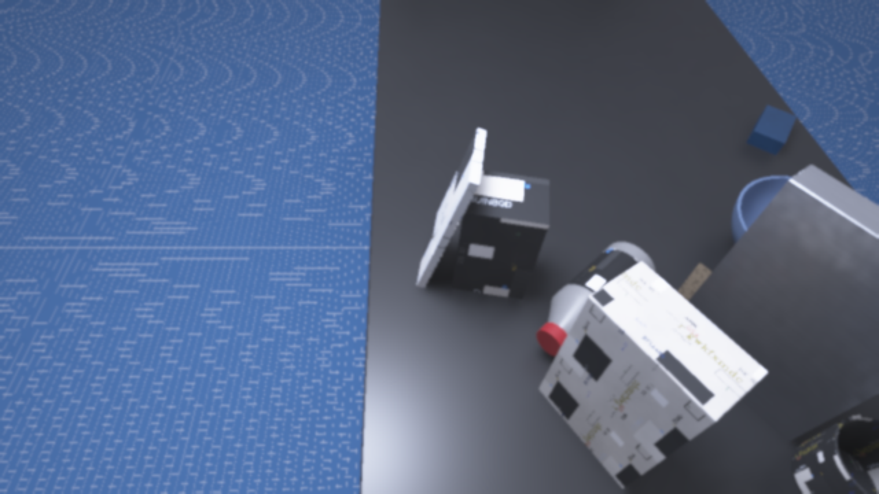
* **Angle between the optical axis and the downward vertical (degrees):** 39
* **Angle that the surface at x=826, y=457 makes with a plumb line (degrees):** 1
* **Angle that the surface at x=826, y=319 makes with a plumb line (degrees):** 0
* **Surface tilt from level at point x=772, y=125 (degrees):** 0
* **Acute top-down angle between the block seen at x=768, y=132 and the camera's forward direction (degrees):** 31
